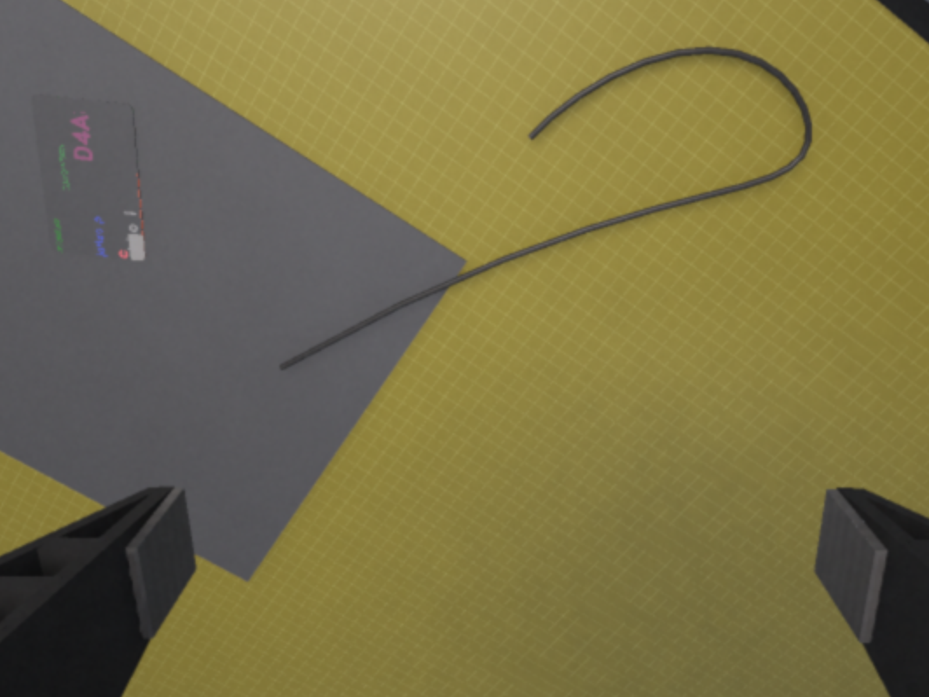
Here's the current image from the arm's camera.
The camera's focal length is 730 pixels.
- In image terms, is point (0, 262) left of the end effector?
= Yes
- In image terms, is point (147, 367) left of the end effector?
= Yes
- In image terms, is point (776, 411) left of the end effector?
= No
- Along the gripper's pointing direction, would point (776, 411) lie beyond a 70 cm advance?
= No
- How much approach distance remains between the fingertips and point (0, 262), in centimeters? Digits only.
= 29.9
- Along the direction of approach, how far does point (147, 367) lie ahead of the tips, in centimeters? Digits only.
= 30.1
